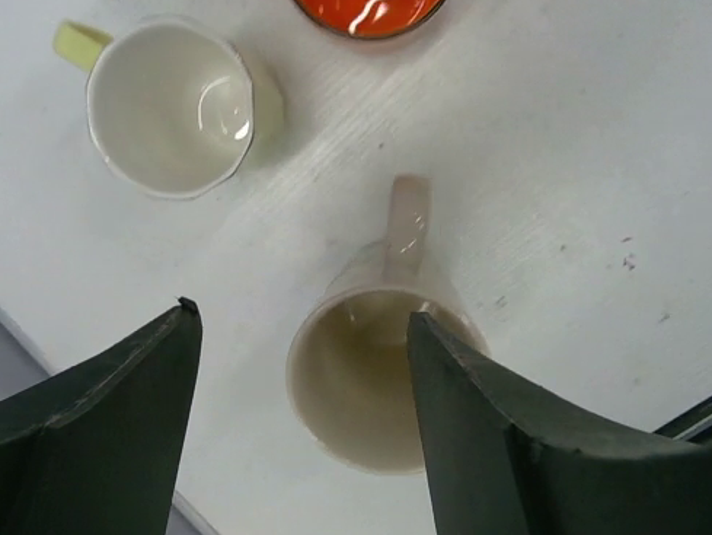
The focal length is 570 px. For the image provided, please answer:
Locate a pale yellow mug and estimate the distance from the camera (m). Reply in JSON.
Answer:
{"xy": [169, 110], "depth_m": 0.324}

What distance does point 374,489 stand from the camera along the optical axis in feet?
1.412

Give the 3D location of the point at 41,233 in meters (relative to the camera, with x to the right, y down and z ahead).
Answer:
(-0.227, -0.024, 0.398)

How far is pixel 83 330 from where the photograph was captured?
41.4 centimetres

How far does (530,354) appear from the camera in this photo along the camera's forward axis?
15.56 inches

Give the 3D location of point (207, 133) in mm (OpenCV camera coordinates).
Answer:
(-99, -89, 372)

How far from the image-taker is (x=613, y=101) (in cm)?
35.1

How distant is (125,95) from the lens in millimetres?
273

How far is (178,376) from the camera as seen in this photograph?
130 mm

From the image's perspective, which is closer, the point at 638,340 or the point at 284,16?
the point at 284,16

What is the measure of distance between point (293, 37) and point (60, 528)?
0.333 meters

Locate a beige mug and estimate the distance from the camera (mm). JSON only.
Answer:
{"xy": [382, 381], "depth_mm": 339}

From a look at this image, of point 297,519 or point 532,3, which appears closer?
point 532,3

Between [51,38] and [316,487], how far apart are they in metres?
0.369

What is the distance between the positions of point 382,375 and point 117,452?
26.2 cm

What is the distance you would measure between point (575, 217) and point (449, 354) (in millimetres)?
292

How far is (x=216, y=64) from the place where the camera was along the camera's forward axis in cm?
35.5

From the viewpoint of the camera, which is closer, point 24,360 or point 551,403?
point 551,403

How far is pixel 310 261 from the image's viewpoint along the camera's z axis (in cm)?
38.9
